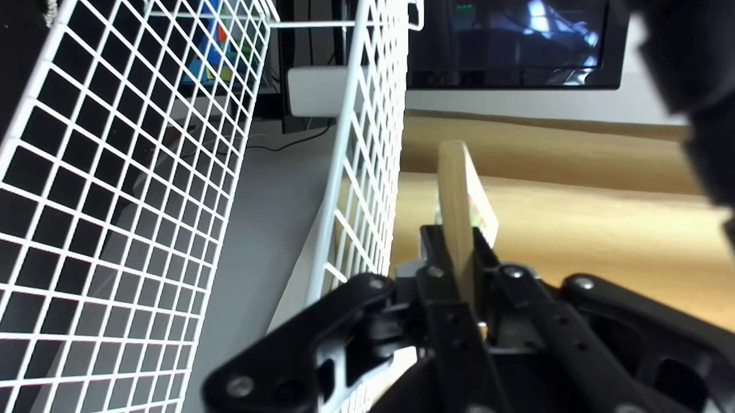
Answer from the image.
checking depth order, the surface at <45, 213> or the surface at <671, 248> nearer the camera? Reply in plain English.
Of the surface at <671, 248> and the surface at <45, 213>, the one nearer the lens is the surface at <45, 213>.

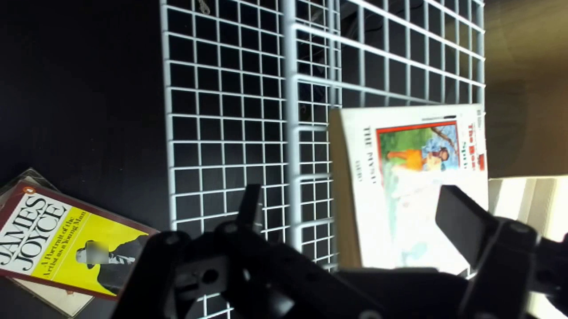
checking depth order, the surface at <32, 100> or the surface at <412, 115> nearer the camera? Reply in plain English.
Of the surface at <412, 115> and the surface at <32, 100>, the one nearer the lens is the surface at <412, 115>.

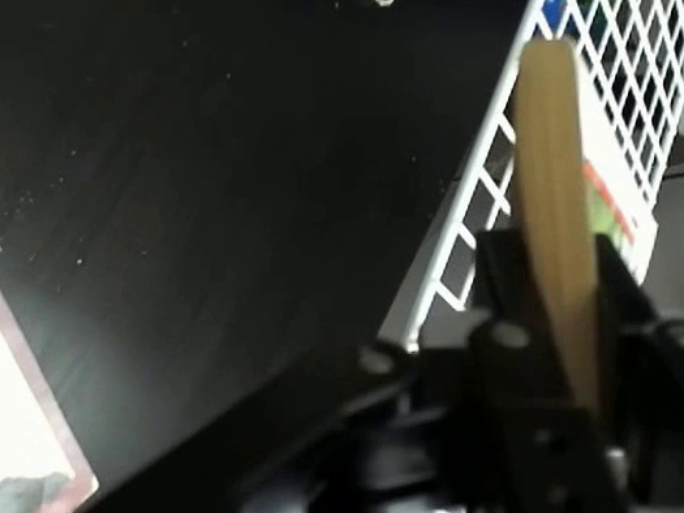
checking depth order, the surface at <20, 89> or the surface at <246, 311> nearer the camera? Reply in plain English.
Of the surface at <246, 311> and the surface at <20, 89>, the one nearer the lens is the surface at <20, 89>.

